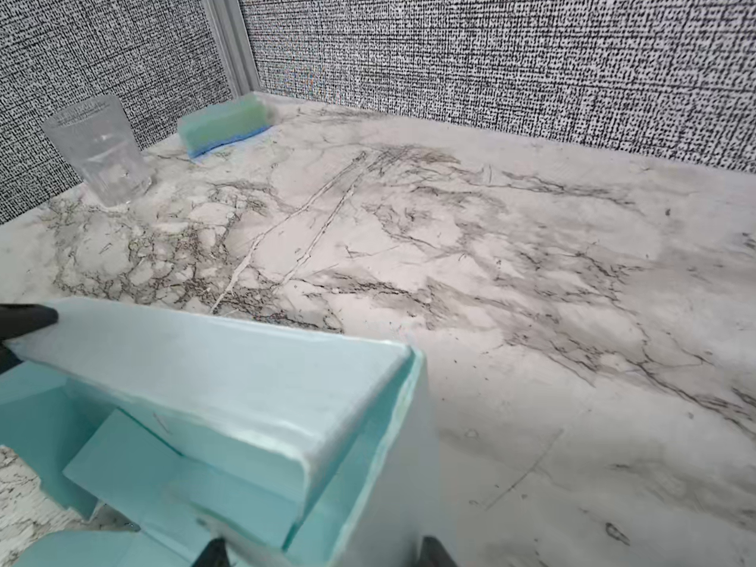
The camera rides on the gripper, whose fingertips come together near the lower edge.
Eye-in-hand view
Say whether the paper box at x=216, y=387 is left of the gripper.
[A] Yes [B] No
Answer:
[A]
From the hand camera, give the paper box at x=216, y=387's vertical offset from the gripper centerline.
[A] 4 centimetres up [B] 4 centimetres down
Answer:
[A]
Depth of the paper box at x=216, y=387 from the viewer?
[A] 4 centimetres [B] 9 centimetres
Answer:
[B]
